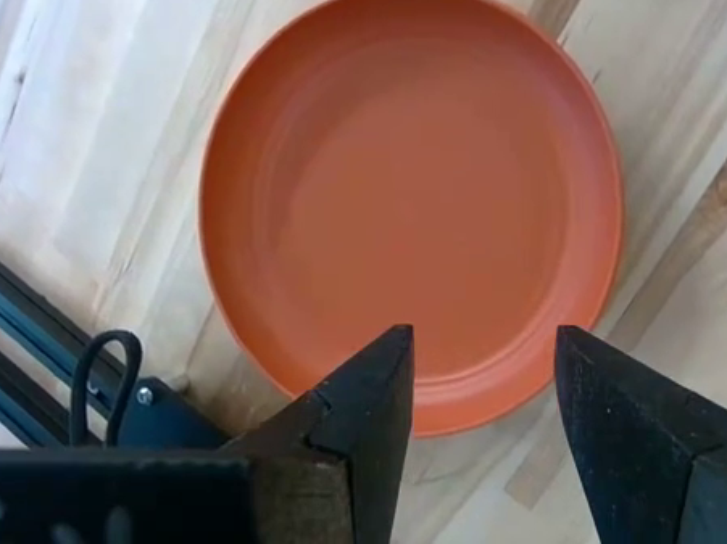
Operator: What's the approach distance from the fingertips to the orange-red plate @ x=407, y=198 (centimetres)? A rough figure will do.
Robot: Looks like 15 cm.
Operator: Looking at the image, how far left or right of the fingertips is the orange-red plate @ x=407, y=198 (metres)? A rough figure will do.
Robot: 0.03 m to the left or so.
